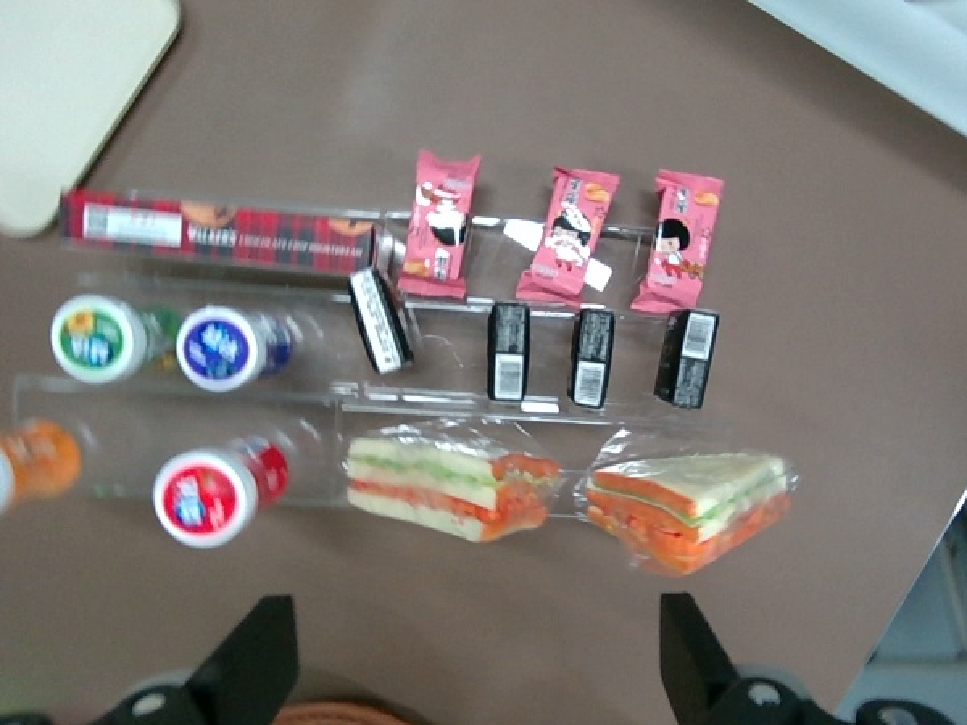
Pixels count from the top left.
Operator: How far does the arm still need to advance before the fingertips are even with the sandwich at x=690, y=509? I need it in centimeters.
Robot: 19.5 centimeters
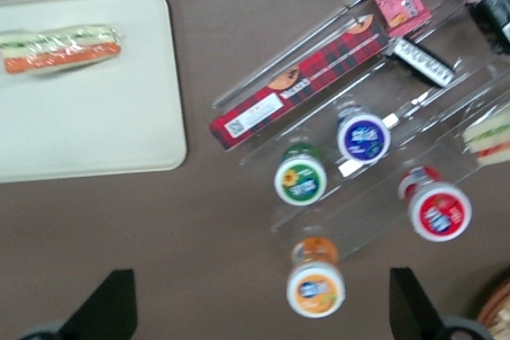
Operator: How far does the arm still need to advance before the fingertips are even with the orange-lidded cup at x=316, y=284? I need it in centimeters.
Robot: 25.7 centimeters
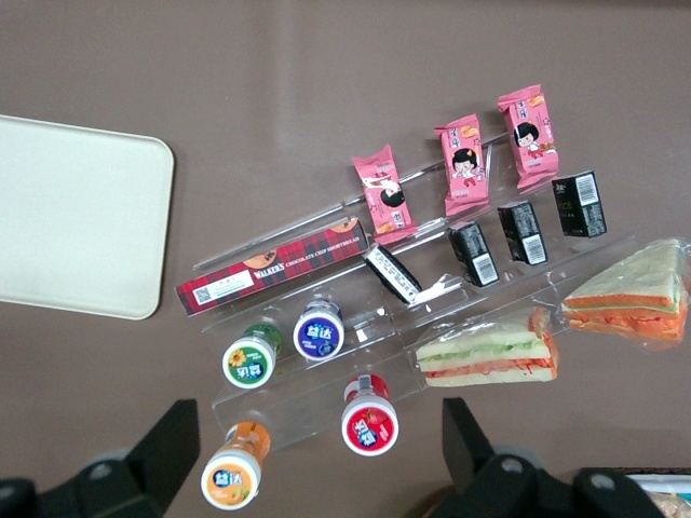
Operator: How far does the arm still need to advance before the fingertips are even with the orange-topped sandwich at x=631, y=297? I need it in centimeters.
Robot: 23.6 centimeters
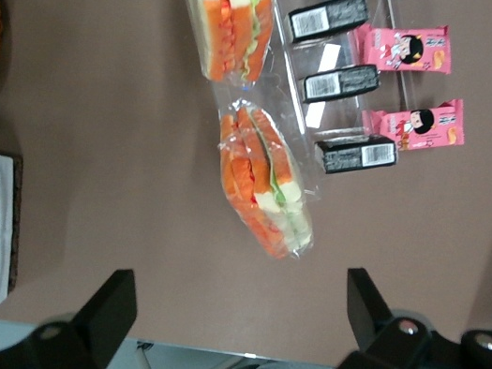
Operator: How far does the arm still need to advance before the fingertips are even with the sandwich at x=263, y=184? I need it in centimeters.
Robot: 9.8 centimeters
